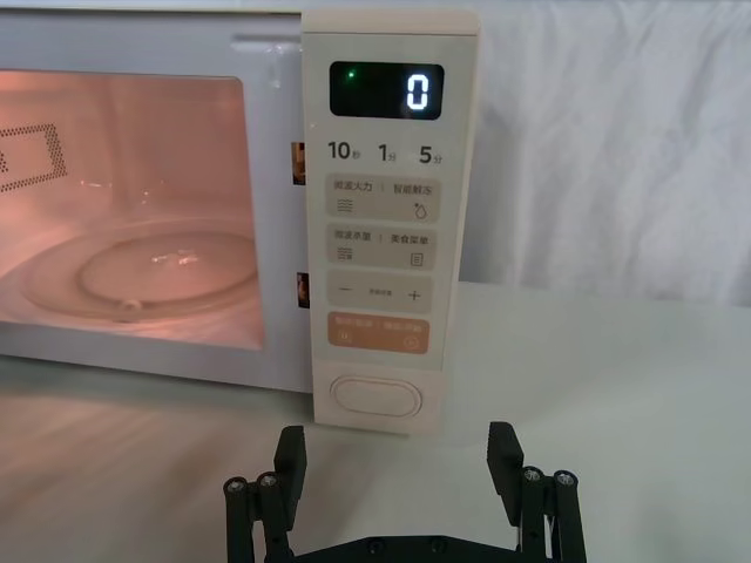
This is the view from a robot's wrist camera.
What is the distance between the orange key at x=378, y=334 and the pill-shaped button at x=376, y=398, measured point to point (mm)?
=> 46mm
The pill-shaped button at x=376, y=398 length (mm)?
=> 58mm
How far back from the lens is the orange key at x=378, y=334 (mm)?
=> 268mm
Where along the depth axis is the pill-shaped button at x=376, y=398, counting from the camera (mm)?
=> 288mm
